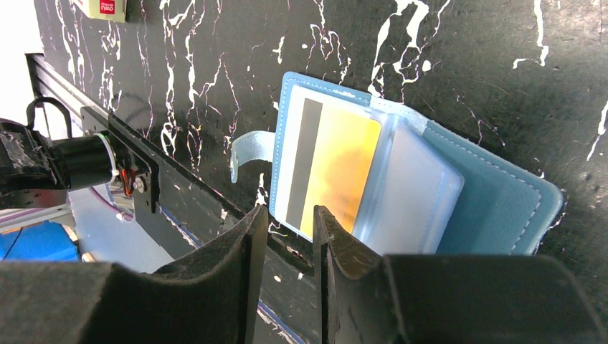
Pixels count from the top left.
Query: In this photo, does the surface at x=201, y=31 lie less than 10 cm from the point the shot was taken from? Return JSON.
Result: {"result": false}
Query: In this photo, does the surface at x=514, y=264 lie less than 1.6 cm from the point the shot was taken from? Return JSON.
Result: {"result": false}
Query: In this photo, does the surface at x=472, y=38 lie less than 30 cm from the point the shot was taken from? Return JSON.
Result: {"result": true}
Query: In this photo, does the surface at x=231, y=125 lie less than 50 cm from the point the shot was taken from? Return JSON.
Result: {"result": true}
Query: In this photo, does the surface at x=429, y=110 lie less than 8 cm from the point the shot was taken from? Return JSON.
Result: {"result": false}
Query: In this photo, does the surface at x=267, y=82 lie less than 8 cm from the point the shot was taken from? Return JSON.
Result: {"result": false}
